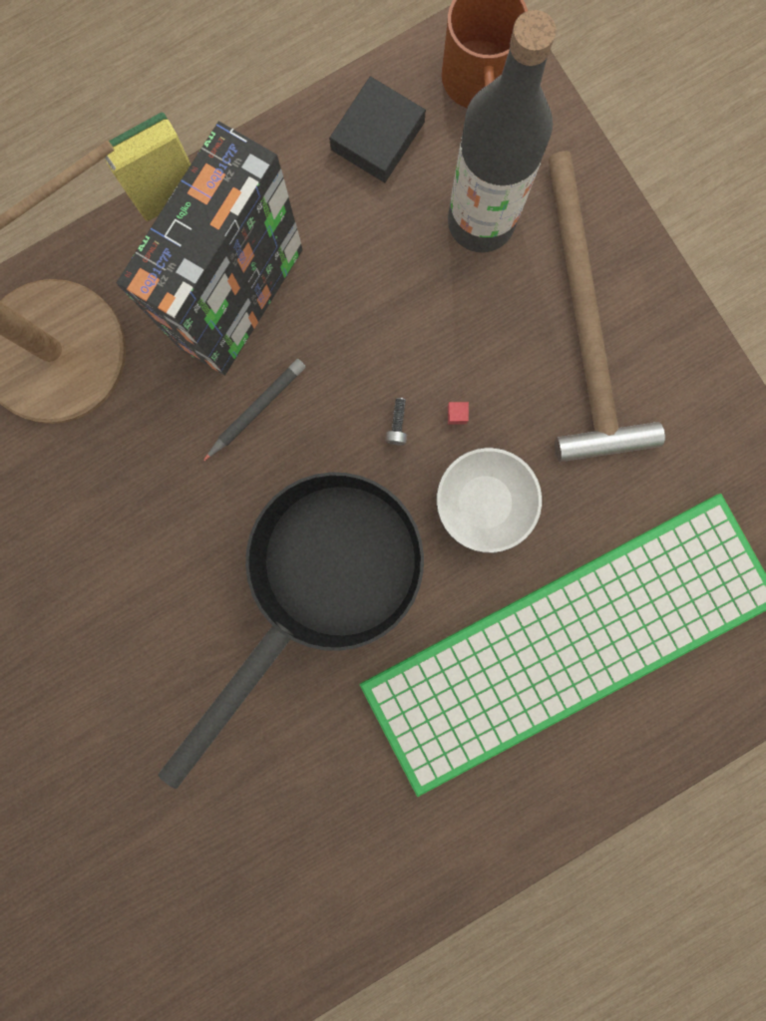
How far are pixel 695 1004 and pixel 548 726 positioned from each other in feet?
4.375

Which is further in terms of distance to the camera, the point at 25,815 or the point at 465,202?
the point at 25,815

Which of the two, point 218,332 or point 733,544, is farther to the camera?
point 733,544

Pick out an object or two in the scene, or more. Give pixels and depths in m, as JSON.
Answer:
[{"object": "hammer", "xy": [590, 335], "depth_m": 0.808}, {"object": "box", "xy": [216, 249], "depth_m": 0.637}]

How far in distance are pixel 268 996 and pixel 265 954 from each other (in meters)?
0.042

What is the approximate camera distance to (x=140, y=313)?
0.837 meters

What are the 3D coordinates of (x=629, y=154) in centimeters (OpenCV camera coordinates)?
(58.4, -84.4, 180.0)

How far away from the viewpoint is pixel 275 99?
1812mm

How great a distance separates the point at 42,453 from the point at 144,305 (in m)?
0.255

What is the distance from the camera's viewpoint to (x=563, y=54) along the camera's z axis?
1817mm

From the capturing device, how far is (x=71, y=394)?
2.681 ft

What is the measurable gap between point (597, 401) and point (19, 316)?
585mm

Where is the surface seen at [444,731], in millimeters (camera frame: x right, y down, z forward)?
(64, 229, 789)

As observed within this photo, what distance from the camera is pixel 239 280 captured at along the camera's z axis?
71.9 centimetres

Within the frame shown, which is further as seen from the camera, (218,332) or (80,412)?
(80,412)

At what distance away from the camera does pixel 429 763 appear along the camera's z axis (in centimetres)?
79.0

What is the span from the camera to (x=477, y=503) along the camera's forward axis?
32.19 inches

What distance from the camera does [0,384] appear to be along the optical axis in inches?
32.21
